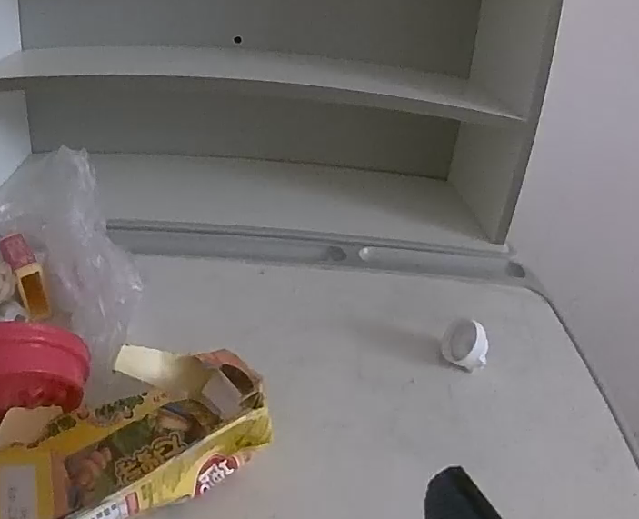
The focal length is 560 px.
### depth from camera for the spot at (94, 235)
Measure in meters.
about 0.344 meters

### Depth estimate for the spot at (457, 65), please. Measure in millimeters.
about 578 millimeters

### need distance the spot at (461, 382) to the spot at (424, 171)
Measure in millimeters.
about 346 millimeters

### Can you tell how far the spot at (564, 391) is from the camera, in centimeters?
about 35.6 centimeters

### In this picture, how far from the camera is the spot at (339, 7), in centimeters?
about 53.6 centimeters

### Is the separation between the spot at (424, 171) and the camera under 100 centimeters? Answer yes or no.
yes

